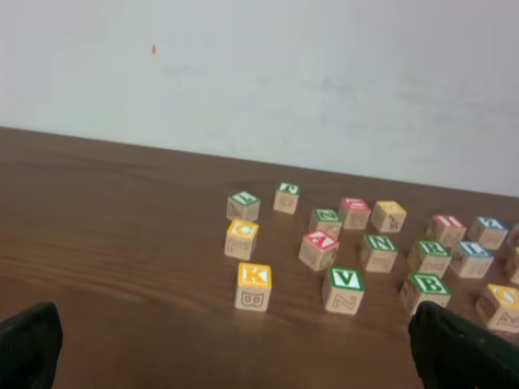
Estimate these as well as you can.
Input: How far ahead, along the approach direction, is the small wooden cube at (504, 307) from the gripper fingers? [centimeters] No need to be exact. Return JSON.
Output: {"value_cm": 18}
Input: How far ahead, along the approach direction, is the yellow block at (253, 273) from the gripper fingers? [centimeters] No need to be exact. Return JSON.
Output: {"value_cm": 19}
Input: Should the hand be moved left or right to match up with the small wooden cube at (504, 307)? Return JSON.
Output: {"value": "right"}
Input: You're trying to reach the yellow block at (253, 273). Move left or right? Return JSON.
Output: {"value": "right"}
